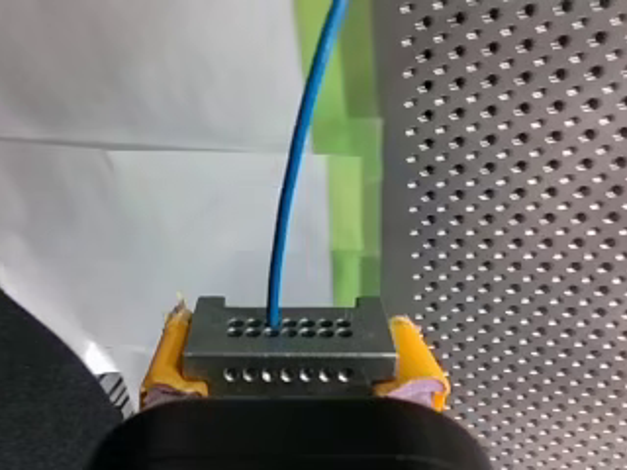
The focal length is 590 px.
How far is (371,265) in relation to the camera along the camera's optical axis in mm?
481

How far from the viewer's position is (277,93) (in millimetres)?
428

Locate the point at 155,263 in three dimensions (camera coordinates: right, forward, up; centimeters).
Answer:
(-15.0, 55.2, -2.7)

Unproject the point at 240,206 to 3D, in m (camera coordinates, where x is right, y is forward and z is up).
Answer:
(-0.061, 0.488, 0.024)

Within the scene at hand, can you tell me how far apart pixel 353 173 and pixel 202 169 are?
12.5cm

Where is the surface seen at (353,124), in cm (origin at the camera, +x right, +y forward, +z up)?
(2.8, 42.5, 7.9)

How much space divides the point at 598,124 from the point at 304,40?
197mm

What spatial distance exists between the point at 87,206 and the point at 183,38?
0.633 ft

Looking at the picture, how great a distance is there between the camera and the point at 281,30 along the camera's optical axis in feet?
1.328

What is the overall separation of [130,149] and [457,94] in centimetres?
26.3

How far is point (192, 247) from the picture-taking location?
52.9 cm

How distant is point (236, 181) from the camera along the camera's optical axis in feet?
1.560

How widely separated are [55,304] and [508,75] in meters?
0.501

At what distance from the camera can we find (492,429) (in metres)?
0.538

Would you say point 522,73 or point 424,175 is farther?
point 424,175

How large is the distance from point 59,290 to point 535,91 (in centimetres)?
49.1

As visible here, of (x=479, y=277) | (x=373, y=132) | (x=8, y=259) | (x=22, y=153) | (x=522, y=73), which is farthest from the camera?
(x=8, y=259)

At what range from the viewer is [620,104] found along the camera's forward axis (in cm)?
38.2

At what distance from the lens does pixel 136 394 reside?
69.5 centimetres

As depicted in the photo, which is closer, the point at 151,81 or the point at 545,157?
the point at 545,157

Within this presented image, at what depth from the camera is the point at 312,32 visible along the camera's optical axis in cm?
40.0

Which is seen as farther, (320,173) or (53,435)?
(53,435)

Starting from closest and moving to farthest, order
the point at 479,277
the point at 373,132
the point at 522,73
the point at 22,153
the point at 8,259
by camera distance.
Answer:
the point at 522,73
the point at 373,132
the point at 479,277
the point at 22,153
the point at 8,259
